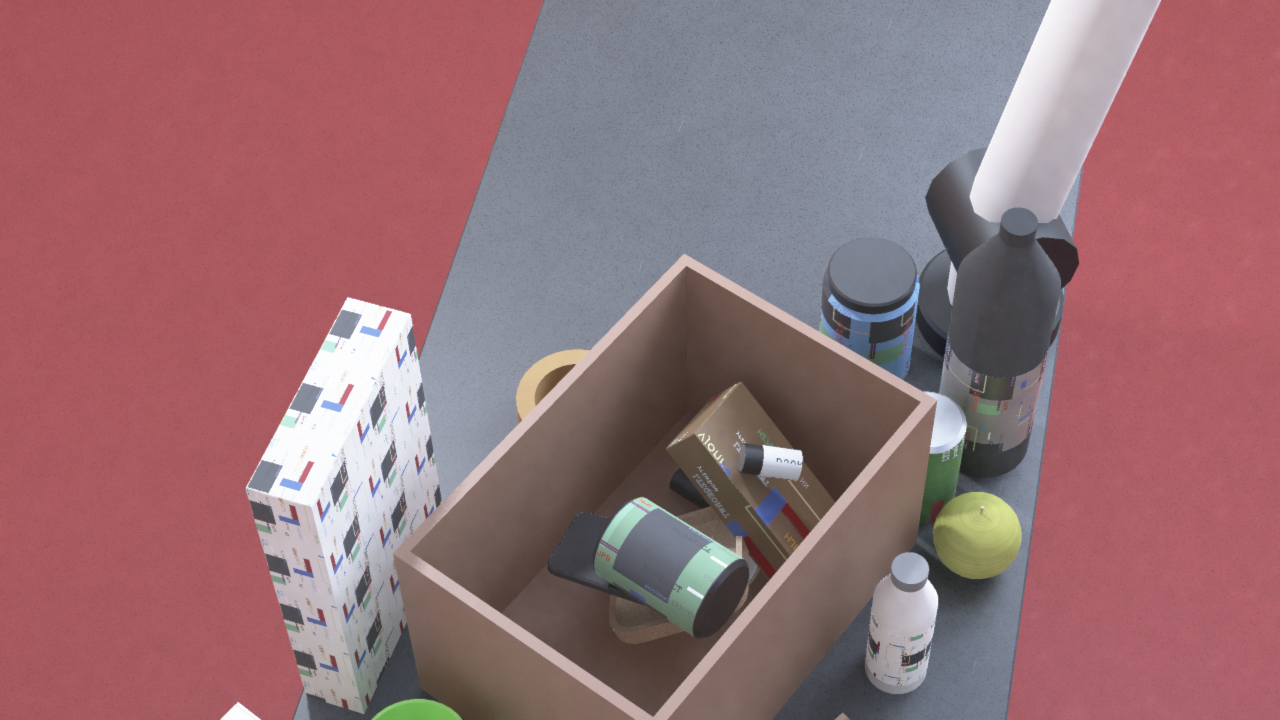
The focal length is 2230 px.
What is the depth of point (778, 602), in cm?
174.3
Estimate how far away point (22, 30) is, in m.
3.693
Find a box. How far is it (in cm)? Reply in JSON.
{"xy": [748, 497], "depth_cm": 189.1}
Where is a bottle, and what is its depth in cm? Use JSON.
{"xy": [1000, 343], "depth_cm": 188.2}
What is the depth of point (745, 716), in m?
1.827
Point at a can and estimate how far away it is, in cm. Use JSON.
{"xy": [670, 567], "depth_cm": 177.3}
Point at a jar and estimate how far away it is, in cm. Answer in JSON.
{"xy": [872, 302], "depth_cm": 199.0}
